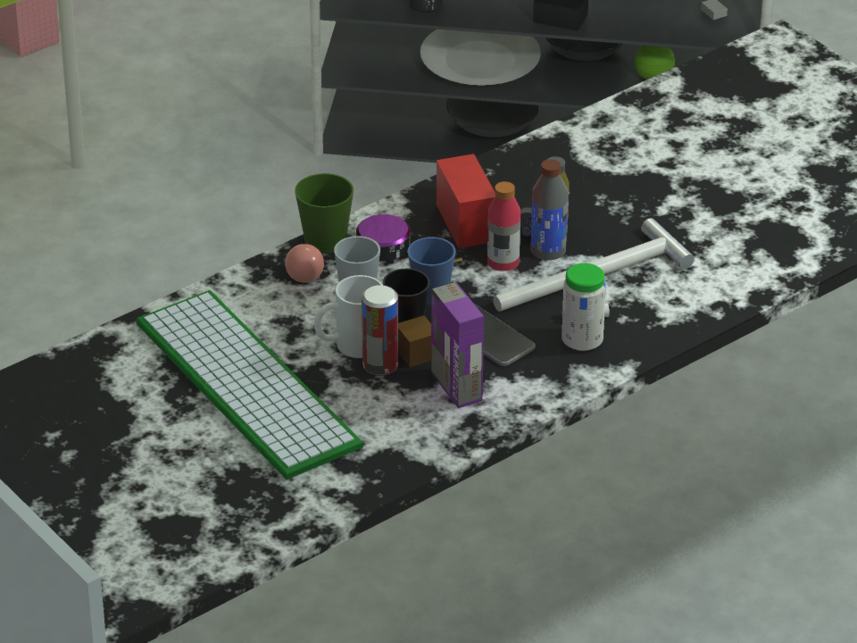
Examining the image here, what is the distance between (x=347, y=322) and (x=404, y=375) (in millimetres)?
115

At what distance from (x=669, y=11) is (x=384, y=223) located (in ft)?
4.55

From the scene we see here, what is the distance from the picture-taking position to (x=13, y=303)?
5.76m

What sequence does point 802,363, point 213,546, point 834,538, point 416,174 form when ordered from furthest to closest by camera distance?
point 416,174 → point 802,363 → point 834,538 → point 213,546

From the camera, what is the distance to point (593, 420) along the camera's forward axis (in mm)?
5497

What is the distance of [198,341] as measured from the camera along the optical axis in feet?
15.02

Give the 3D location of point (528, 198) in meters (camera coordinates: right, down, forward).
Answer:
(0.161, -0.197, 4.900)

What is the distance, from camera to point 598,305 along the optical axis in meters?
4.54

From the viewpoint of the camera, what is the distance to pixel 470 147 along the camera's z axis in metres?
6.16

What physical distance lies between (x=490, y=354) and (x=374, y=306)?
21.5 centimetres

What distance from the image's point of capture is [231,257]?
5.88 metres

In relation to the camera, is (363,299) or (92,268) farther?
(92,268)

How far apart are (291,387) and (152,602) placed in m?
0.48

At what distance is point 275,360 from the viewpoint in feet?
14.91

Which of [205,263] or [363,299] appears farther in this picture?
[205,263]

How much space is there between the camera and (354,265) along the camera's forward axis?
459.6 centimetres

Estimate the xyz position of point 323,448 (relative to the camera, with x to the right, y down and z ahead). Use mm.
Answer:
(-150, 182, 4383)
